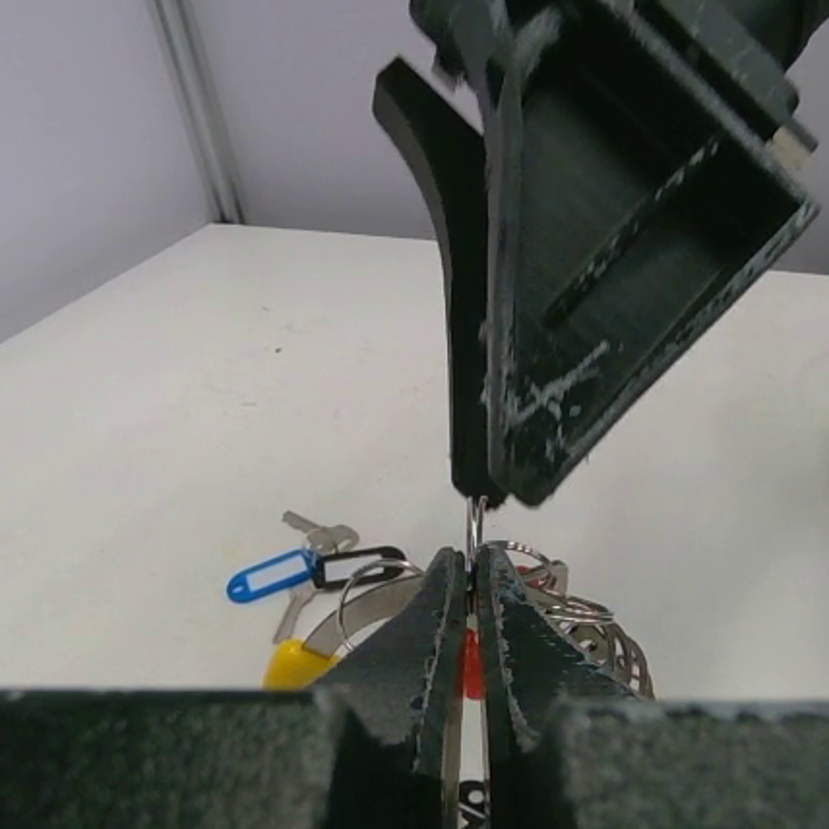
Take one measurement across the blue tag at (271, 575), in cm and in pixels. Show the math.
Physical span ≈ 4.6 cm
Opposite edges: (227, 592), (312, 561)
Span in pixels = √((312 - 227)² + (592 - 561)²) = 90 px
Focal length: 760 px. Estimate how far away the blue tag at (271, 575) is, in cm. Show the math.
Depth = focal length · physical span / span in pixels = 760 · 4.6 / 90 = 38.8 cm
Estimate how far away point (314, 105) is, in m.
0.77
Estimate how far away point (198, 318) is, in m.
0.65
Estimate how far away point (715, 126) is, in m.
0.14
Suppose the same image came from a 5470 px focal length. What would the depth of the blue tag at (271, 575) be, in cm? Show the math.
Depth = focal length · physical span / span in pixels = 5470 · 4.6 / 90 = 279.6 cm
